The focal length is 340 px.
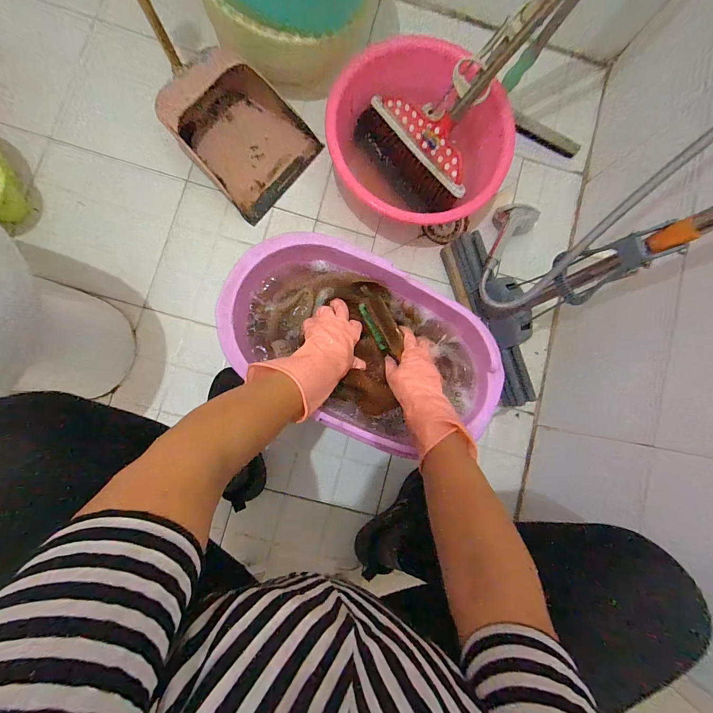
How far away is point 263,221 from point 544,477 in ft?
2.737

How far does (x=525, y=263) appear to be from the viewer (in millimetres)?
875

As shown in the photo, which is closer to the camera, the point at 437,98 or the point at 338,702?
the point at 338,702

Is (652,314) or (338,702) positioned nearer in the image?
(338,702)

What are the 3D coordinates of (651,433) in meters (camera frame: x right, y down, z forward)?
(0.453, 0.117, 0.515)

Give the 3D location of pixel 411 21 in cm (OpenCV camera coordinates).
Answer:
(14.9, -90.3, 90.6)

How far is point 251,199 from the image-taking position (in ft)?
2.586

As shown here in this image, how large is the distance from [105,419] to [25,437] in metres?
0.073

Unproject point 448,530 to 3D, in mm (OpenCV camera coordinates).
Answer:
(97, 184, 355)

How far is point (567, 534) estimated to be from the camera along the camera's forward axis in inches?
17.24

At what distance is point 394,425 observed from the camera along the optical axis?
21.98 inches

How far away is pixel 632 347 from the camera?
0.586 meters

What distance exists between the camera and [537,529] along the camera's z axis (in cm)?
46.2

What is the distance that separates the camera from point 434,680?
22.6cm

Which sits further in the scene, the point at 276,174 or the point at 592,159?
the point at 592,159

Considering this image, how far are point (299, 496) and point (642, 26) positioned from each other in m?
1.386

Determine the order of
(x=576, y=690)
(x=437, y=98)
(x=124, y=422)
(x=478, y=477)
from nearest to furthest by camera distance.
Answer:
(x=576, y=690) < (x=124, y=422) < (x=478, y=477) < (x=437, y=98)

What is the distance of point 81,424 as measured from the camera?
0.312m

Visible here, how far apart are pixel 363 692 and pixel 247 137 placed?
3.217 ft

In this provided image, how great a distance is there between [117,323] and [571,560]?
0.892 m

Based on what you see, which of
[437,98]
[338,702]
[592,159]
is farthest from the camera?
[592,159]

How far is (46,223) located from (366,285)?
0.761 metres

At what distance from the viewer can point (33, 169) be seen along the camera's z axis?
786 mm
